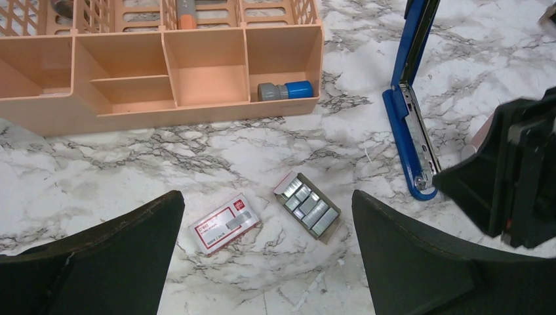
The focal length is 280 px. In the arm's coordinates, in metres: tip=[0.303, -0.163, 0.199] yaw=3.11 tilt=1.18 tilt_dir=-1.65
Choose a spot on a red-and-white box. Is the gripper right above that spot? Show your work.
Red-and-white box: pixel (232, 219)
Where the gripper would land: (253, 224)
Error right in the picture ≈ -0.023 m
Error up in the picture ≈ 0.005 m
Picture right, in the arm's axes = (cos(yaw), sin(yaw)) = (cos(3.11), sin(3.11)) = (-1.000, 0.032)
Picture up, in the arm's axes = (-sin(yaw), cos(yaw)) = (-0.032, -1.000)
Move = error right * picture right + error up * picture up = -0.023 * (-1.000, 0.032) + 0.005 * (-0.032, -1.000) = (0.023, -0.006) m
New position = tip + move = (0.303, -0.163) + (0.023, -0.006) = (0.326, -0.169) m
Length of the move = sqrt(0.023^2 + (-0.006)^2) = 0.024 m
Lined up (within 0.02 m)? 0.024 >= 0.02, so no
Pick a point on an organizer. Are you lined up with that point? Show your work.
Organizer: pixel (105, 71)
Where the gripper would land: (253, 224)
Error right in the picture ≈ -0.171 m
Error up in the picture ≈ 0.166 m
Picture right, in the arm's axes = (cos(yaw), sin(yaw)) = (cos(3.11), sin(3.11)) = (-1.000, 0.032)
Picture up, in the arm's axes = (-sin(yaw), cos(yaw)) = (-0.032, -1.000)
Move = error right * picture right + error up * picture up = -0.171 * (-1.000, 0.032) + 0.166 * (-0.032, -1.000) = (0.166, -0.171) m
New position = tip + move = (0.303, -0.163) + (0.166, -0.171) = (0.469, -0.334) m
Length of the move = sqrt(0.166^2 + (-0.171)^2) = 0.238 m
Lined up (within 0.02 m)? 0.238 >= 0.02, so no
